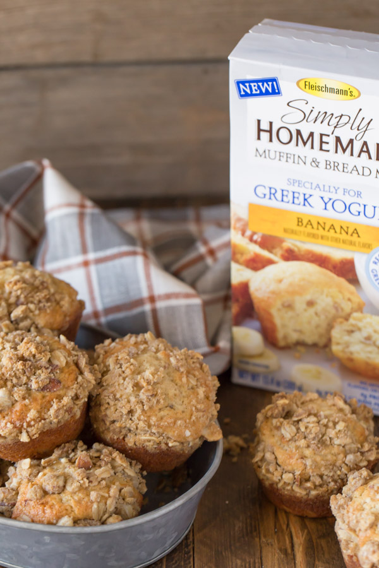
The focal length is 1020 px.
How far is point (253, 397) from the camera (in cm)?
73.4
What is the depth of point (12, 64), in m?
0.916
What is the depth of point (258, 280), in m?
0.695
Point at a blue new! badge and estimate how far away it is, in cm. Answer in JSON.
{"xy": [258, 87], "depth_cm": 62.5}
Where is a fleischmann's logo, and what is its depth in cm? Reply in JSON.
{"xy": [328, 88], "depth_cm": 61.0}
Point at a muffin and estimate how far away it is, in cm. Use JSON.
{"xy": [153, 401], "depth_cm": 57.6}
